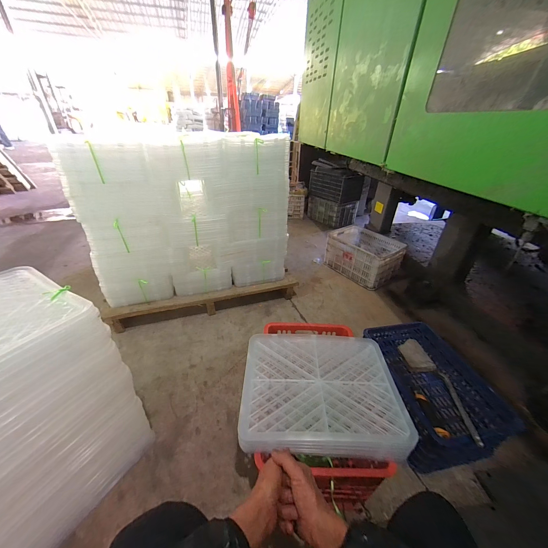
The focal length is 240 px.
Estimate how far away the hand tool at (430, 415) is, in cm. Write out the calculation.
Opposite edges: (417, 391), (446, 439)
Real span across the view ≈ 18.8 cm
Span in the image = sqrt((446 - 417)^2 + (439 - 391)^2) = 56 px
Distance from the camera = focal length * real span / span in the image = 240 * 18.8 / 56 = 80.6 cm
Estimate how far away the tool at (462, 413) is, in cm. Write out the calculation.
Opposite edges: (441, 371), (481, 447)
Real span across the view ≈ 29.6 cm
Span in the image = sqrt((481 - 441)^2 + (447 - 371)^2) = 86 px
Distance from the camera = focal length * real span / span in the image = 240 * 29.6 / 86 = 82.6 cm
